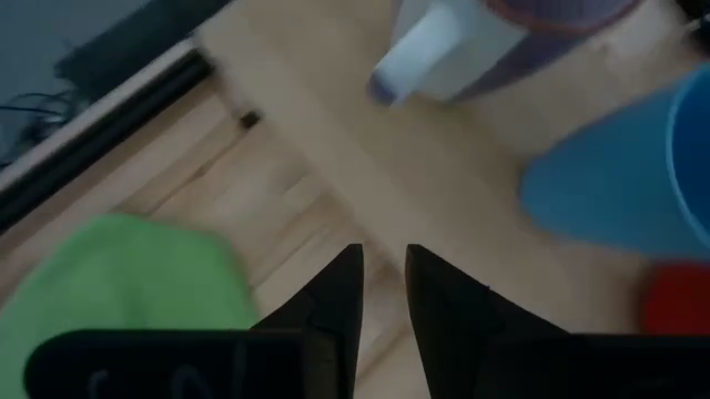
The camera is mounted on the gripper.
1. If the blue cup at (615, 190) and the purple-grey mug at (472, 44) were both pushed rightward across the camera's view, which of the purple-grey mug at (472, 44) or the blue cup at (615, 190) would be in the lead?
The blue cup
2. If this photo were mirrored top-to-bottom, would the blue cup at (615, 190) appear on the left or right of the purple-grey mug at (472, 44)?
Right
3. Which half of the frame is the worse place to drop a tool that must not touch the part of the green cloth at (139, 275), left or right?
Left
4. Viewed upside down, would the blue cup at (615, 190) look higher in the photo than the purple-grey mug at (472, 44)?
Yes
